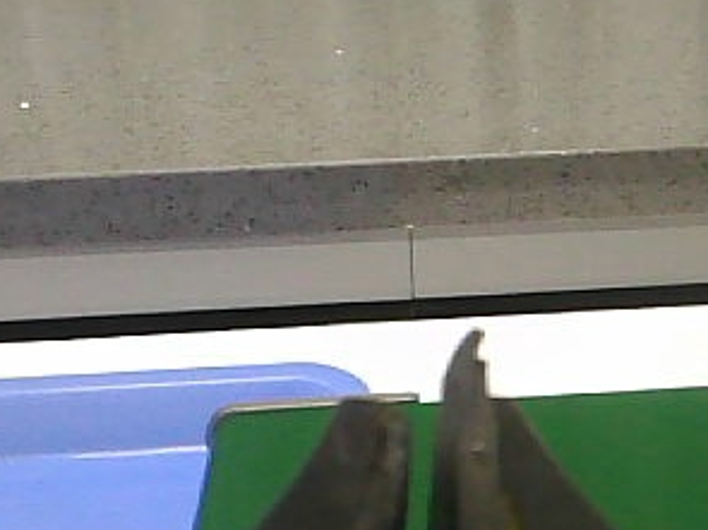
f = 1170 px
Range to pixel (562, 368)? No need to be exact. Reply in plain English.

About 587 millimetres.

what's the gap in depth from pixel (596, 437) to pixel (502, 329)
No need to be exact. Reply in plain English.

Looks like 201 millimetres.

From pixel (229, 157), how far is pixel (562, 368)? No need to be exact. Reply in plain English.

Straight line: 202 millimetres.

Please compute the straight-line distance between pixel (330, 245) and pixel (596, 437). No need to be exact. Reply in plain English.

I'd say 234 millimetres.

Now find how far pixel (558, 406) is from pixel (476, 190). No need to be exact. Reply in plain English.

Roughly 186 millimetres in a straight line.

